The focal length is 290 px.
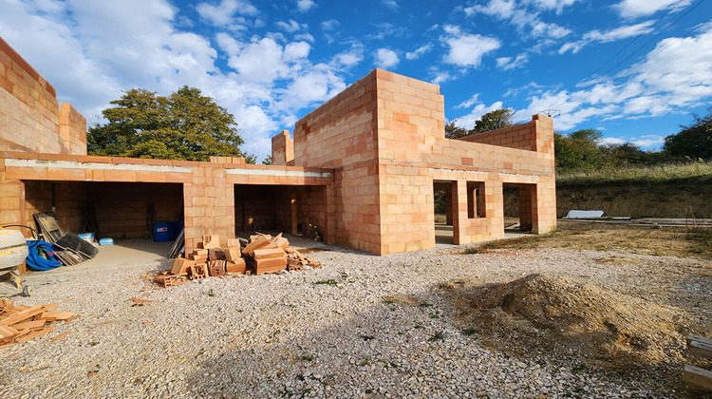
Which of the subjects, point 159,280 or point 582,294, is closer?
point 582,294

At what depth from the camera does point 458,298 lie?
16.4 feet

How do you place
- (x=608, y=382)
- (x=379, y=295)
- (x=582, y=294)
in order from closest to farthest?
(x=608, y=382)
(x=582, y=294)
(x=379, y=295)

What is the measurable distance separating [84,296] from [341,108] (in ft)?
28.1

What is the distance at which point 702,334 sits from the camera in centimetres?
339

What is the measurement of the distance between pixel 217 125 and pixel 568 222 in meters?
27.1

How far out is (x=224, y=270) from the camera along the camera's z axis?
6945 millimetres

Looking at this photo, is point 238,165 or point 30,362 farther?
point 238,165

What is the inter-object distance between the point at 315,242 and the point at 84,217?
919 cm

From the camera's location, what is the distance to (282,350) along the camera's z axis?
3.53 m

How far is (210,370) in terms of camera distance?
3137 mm

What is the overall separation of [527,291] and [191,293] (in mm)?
5942

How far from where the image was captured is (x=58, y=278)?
6.65m

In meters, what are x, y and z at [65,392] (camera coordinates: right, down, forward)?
(-2.77, 1.84, 2.78)

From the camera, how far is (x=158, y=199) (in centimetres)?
1373

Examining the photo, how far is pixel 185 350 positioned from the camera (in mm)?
3562

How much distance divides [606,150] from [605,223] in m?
23.2

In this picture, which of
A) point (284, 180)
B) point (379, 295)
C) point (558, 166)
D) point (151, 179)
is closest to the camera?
point (379, 295)

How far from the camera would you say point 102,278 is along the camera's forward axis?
6727 mm

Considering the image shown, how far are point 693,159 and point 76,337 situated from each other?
3577 centimetres

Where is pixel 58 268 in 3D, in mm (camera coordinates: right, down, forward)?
(-7892, 1825, 7754)

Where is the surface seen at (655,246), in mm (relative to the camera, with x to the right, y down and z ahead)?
(9155, 1436, 8938)

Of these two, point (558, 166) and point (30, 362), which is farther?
point (558, 166)
